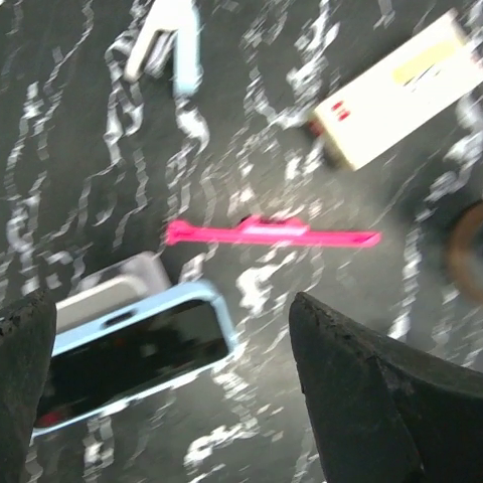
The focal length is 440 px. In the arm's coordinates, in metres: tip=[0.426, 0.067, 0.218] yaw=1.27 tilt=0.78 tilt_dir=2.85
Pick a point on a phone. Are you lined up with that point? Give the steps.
Phone: at (140, 351)
Going straight down, the gripper lands at: (178, 242)
Error right in the image ≈ -0.022 m
Error up in the image ≈ -0.055 m
Image right, in the arm's axes = (cos(yaw), sin(yaw)) = (cos(1.27), sin(1.27)) = (0.296, 0.955)
Image up, in the arm's axes = (-sin(yaw), cos(yaw)) = (-0.955, 0.296)
Move = error right × image right + error up × image up = -0.022 × (0.296, 0.955) + (-0.055) × (-0.955, 0.296) = (0.046, -0.037) m
Target = tip + move = (0.426, 0.067) + (0.046, -0.037) = (0.472, 0.030) m
Distance to move = √(0.046² + (-0.037)²) = 0.059 m
Lined up (within 0.02 m)? 0.059 ≥ 0.02, so no
